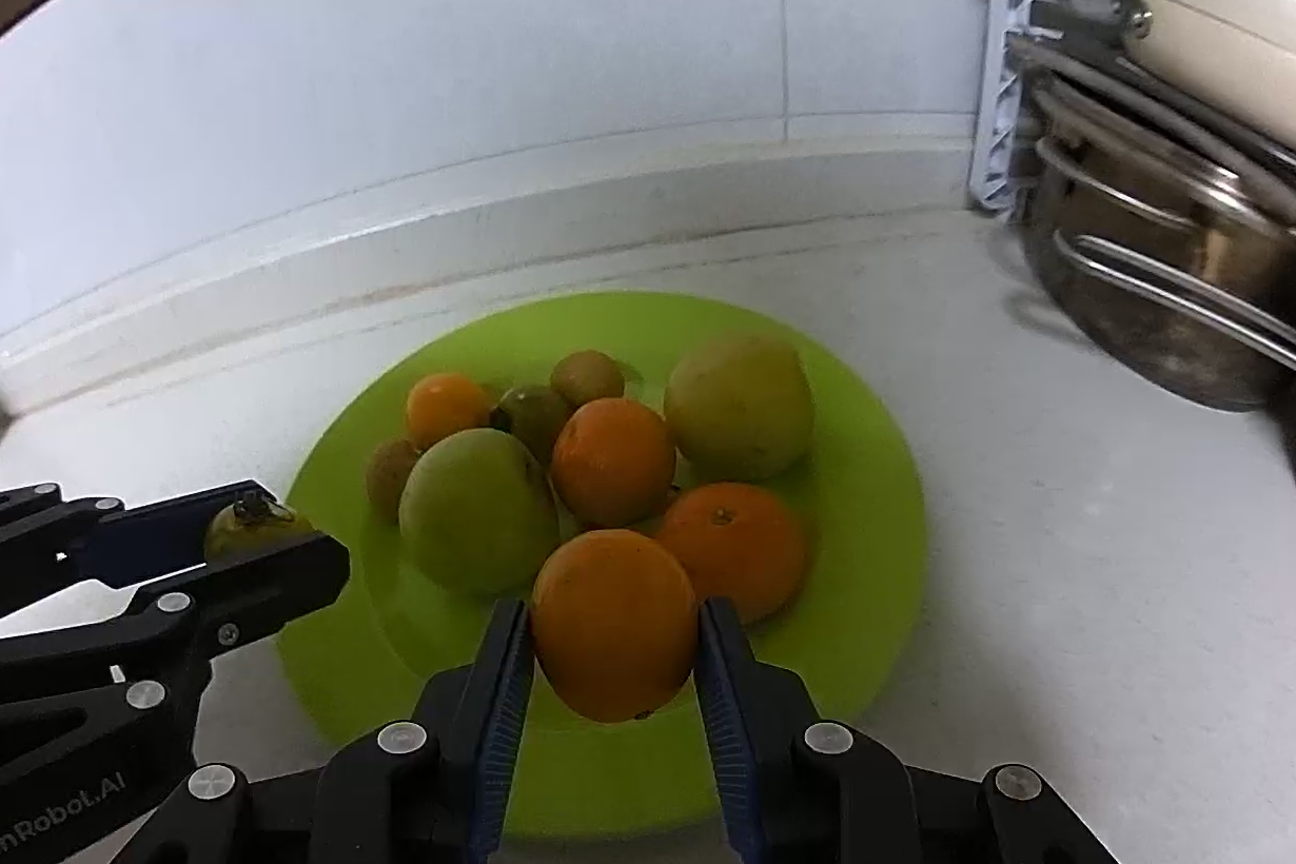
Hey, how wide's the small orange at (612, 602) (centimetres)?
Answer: around 2.8 centimetres
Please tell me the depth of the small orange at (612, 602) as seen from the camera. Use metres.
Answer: around 0.106 metres
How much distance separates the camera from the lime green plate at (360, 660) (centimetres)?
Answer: around 18.0 centimetres
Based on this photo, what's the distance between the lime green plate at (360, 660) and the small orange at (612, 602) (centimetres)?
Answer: around 11.4 centimetres
